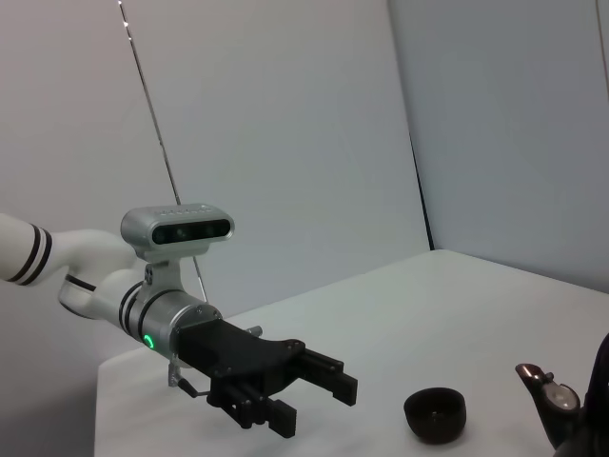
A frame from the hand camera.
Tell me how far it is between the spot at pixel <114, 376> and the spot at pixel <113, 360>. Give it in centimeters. 6.4 cm
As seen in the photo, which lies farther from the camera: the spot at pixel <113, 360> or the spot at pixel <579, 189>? the spot at pixel <113, 360>
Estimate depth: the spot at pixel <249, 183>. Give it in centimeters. 89.3 cm
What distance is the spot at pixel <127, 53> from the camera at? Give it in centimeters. 80.2 cm
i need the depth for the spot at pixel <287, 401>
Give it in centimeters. 60.6 cm
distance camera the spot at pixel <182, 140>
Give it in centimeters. 84.6 cm
